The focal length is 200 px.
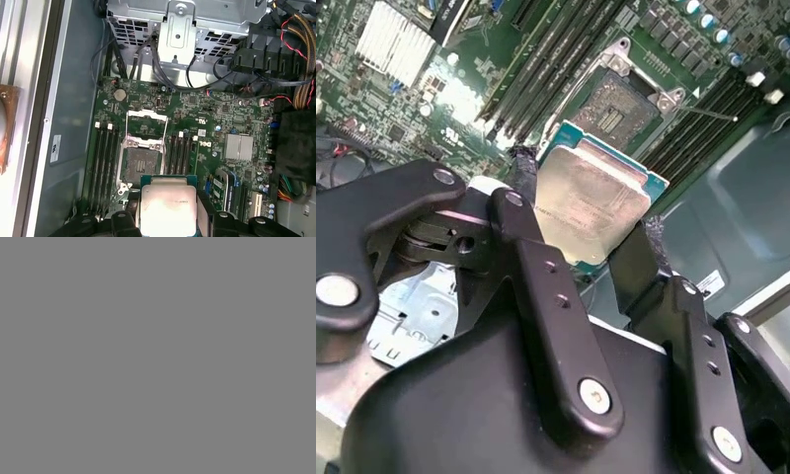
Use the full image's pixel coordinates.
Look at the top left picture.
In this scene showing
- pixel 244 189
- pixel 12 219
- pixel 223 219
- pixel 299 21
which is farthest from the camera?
pixel 244 189

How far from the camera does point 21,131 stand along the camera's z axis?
0.345 m

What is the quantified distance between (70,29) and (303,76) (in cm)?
30.1

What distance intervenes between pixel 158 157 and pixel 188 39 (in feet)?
0.613

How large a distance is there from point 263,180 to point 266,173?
0.014m

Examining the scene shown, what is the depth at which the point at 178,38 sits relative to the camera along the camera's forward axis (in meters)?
0.259

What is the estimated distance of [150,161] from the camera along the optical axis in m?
0.324

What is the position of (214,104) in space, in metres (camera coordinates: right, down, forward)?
(0.100, -0.027, 0.336)

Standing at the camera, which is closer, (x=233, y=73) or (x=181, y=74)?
(x=233, y=73)

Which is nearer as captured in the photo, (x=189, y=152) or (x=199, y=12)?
(x=199, y=12)

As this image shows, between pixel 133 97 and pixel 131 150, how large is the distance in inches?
3.53

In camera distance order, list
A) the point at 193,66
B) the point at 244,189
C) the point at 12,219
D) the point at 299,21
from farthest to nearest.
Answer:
1. the point at 193,66
2. the point at 244,189
3. the point at 299,21
4. the point at 12,219

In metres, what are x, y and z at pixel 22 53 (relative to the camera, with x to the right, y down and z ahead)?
(-0.245, -0.121, 0.352)

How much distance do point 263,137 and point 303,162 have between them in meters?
0.084

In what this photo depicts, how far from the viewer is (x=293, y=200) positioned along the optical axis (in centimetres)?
28.9

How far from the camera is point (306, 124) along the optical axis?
0.849 ft

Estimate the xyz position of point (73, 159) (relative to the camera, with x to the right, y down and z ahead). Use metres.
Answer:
(-0.116, 0.055, 0.273)

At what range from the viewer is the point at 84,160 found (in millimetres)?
315

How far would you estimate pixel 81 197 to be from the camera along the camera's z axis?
321mm

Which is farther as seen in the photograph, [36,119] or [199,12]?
[199,12]

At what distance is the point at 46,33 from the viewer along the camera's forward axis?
18.2 centimetres

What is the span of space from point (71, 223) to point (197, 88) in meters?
0.274

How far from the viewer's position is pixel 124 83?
334 mm
